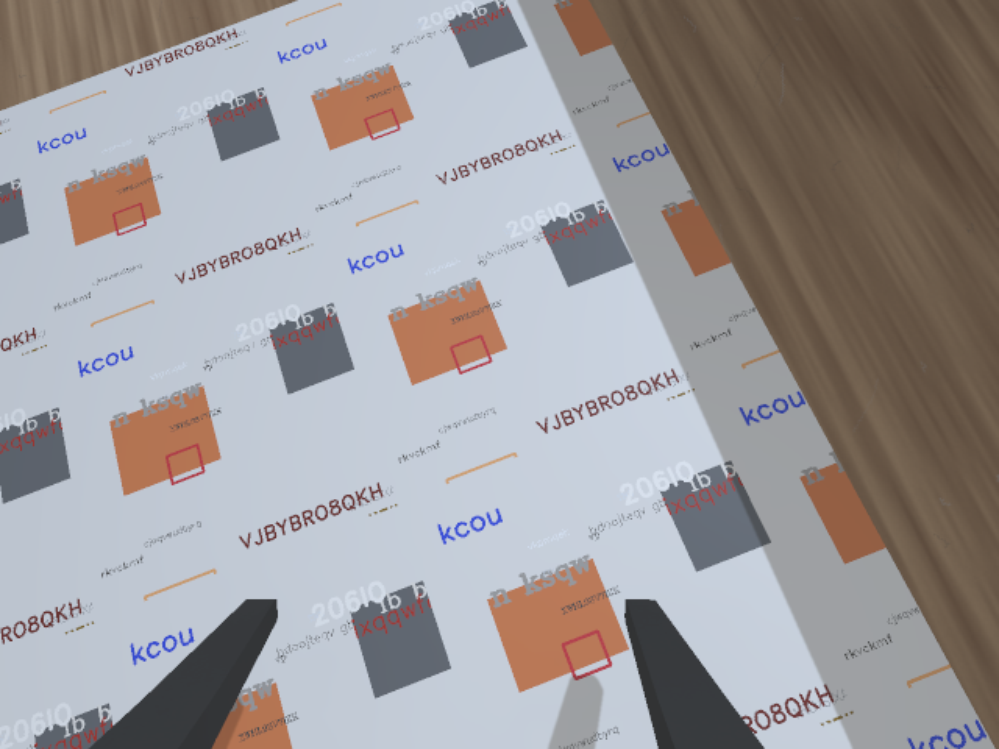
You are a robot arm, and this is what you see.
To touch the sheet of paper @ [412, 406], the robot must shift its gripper 11 millimeters left, 26 millimeters up and 41 millimeters forward.
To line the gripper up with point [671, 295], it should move 46 millimeters right and 49 millimeters up.
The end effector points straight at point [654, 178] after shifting 44 millimeters right and 74 millimeters up.
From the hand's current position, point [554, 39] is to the right.
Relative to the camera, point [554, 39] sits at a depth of 206 millimeters.
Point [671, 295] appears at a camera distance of 179 millimeters.
